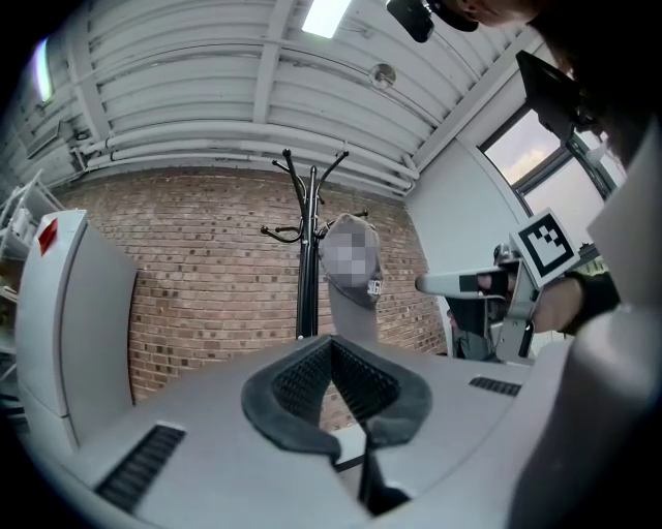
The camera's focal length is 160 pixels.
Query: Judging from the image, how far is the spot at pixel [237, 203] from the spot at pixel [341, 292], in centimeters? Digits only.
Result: 127.4
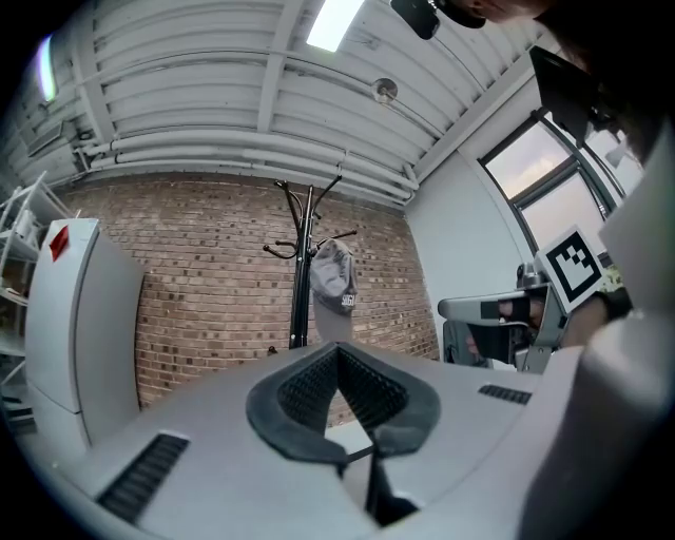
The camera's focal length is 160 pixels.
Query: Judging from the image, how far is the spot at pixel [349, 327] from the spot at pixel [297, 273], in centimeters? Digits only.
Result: 23.8
